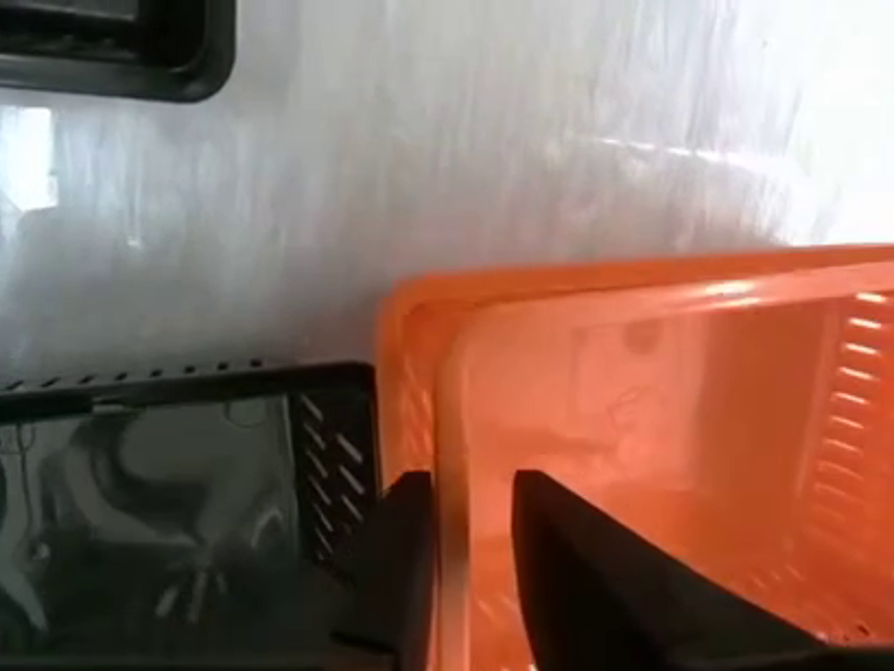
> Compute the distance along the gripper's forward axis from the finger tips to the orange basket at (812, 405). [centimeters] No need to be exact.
10
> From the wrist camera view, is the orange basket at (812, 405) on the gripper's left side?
No
